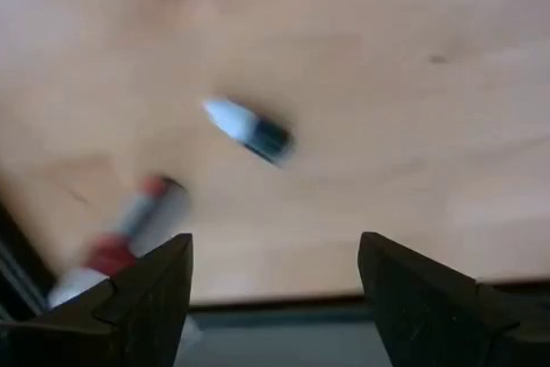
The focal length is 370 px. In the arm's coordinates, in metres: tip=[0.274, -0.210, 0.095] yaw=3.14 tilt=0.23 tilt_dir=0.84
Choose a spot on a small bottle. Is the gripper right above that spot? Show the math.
Small bottle: pixel (256, 132)
Going straight down, the gripper lands at: (279, 126)
Error right in the image ≈ -0.012 m
Error up in the image ≈ -0.002 m
Image right, in the arm's axes = (cos(yaw), sin(yaw)) = (cos(3.14), sin(3.14)) = (-1.000, 0.002)
Image up, in the arm's axes = (-sin(yaw), cos(yaw)) = (-0.002, -1.000)
Move = error right × image right + error up × image up = -0.012 × (-1.000, 0.002) + (-0.002) × (-0.002, -1.000) = (0.012, 0.002) m
Goal = tip + move = (0.274, -0.210) + (0.012, 0.002) = (0.286, -0.208) m
Distance to move = √(0.012² + 0.002²) = 0.012 m
Lined up (within 0.02 m)? 0.012 < 0.02, so yes
